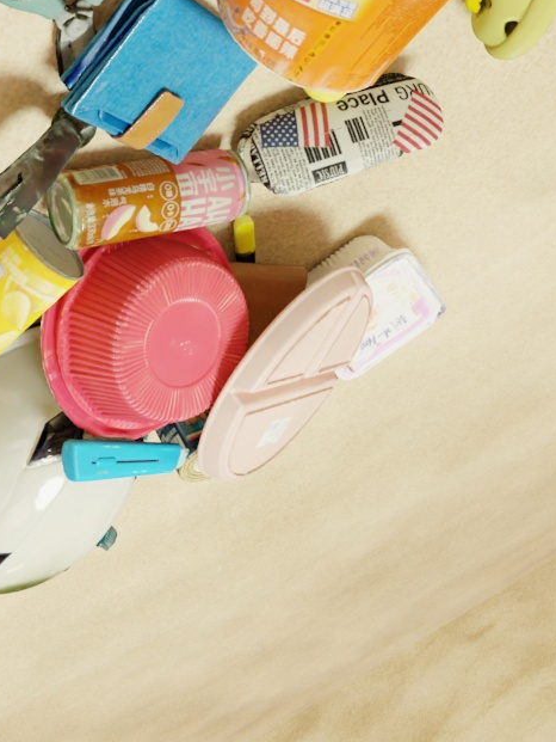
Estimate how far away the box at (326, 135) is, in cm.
85.4
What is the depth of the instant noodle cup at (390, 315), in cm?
110.4
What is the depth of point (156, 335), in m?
0.846
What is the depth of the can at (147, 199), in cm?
82.0
